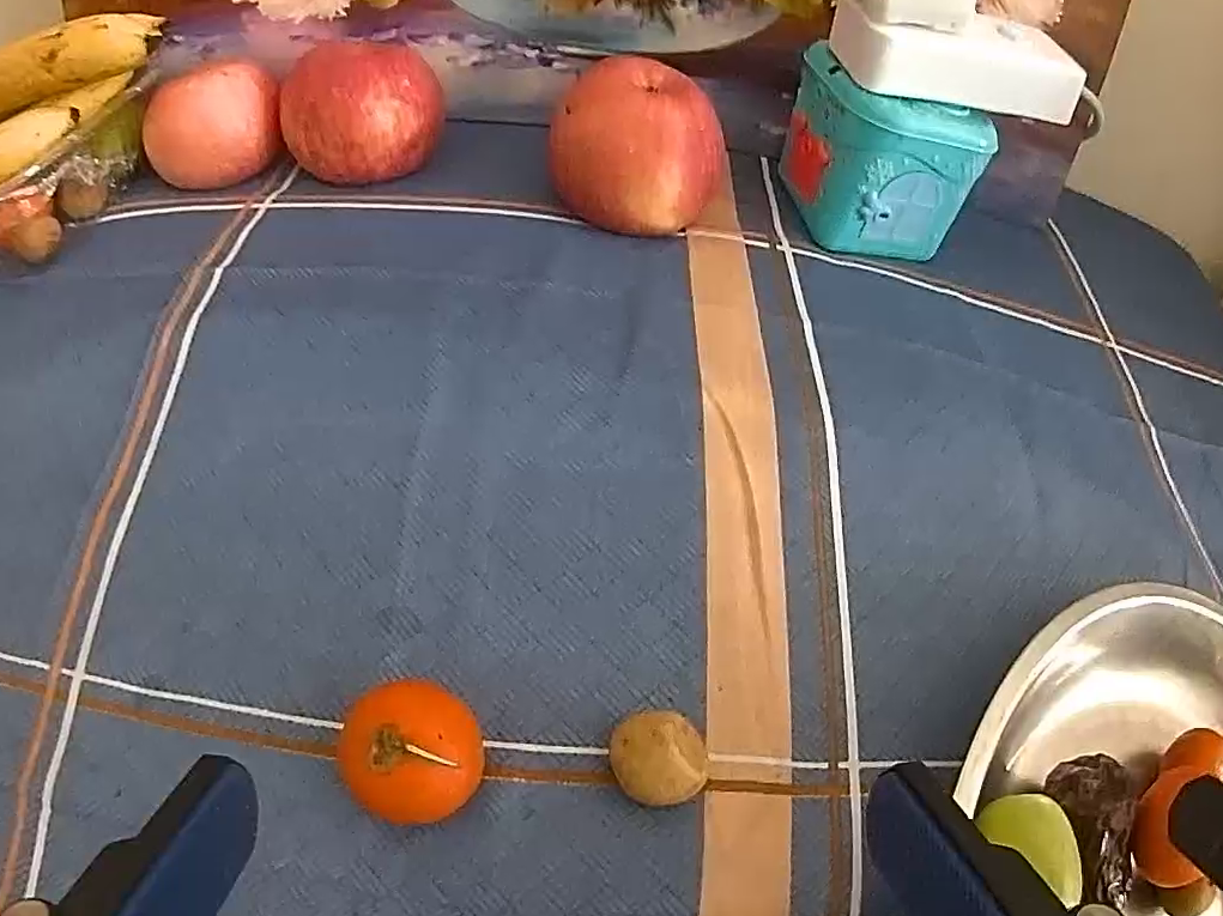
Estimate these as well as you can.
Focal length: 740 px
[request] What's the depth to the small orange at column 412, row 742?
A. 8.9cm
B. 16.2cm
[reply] B. 16.2cm
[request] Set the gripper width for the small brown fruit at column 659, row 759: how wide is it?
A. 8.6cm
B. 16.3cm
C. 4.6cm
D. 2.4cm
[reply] D. 2.4cm
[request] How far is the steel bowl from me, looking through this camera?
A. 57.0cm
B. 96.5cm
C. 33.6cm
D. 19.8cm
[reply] D. 19.8cm
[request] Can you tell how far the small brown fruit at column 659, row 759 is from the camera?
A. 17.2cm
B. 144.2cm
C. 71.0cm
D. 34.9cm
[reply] A. 17.2cm
